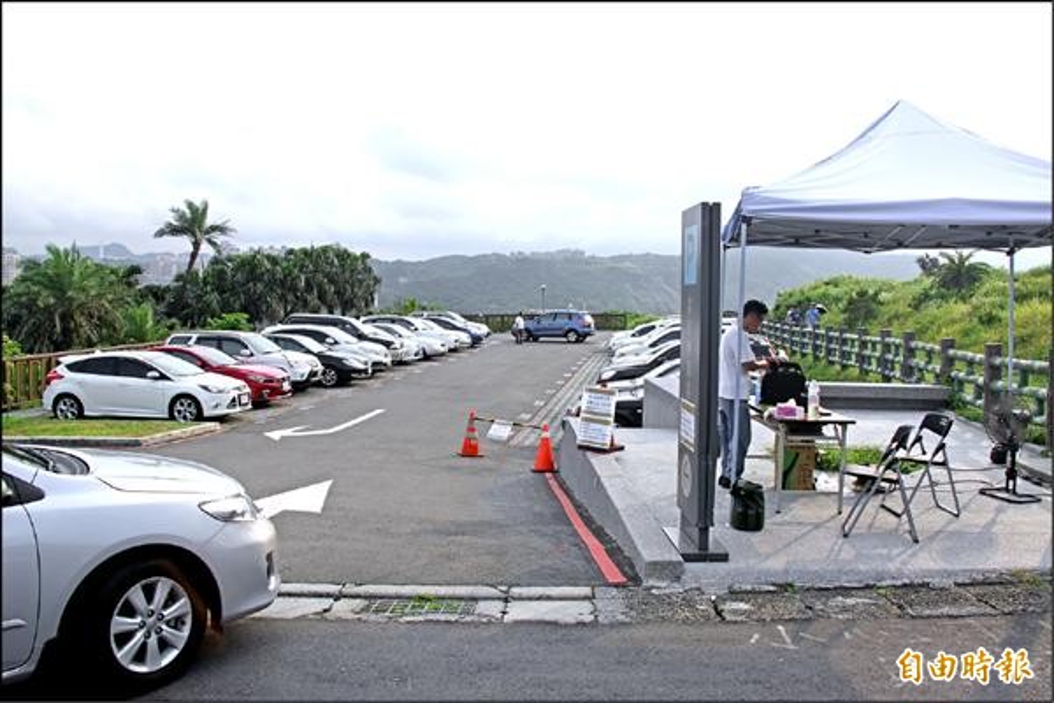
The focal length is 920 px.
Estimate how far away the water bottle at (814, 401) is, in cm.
865.6
